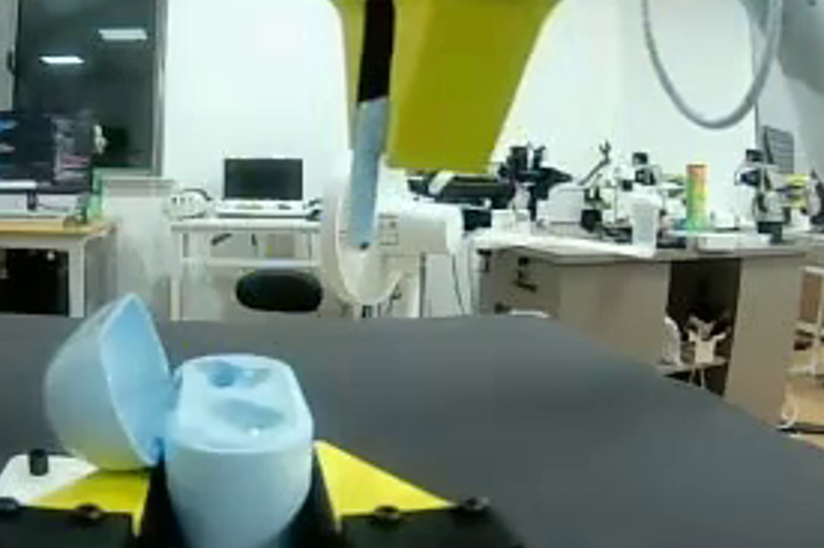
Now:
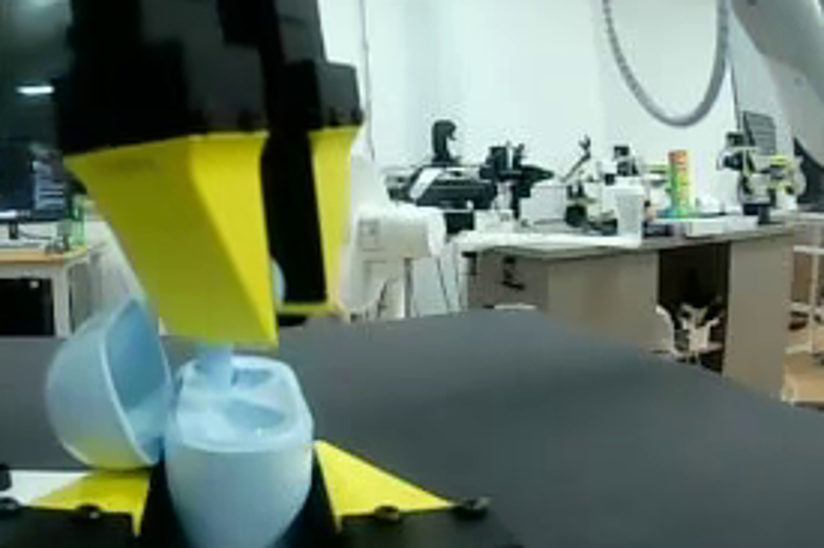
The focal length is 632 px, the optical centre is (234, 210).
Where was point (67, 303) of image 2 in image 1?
[82, 278]
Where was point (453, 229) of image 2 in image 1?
[470, 226]
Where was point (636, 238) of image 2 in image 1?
[650, 247]
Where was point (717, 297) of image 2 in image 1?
[725, 312]
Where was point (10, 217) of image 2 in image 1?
[29, 187]
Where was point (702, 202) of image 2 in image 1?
[717, 216]
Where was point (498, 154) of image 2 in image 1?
[519, 154]
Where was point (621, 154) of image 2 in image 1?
[640, 161]
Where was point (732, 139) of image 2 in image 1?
[751, 155]
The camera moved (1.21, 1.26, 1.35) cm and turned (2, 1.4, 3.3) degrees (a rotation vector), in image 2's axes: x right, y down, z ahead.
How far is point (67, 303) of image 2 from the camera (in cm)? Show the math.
In image 1: (82, 278)
Lens distortion: small
With the camera's turn undone = (82, 278) rotated by (-2, -1.4, -3.3) degrees = (70, 310)
Shift in y = 310 - 303 = 7 px, too small to triangulate
Depth: about 196.7 cm
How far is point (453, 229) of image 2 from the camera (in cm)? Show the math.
In image 1: (470, 226)
Lens distortion: too large to triangulate
Depth: about 171.2 cm
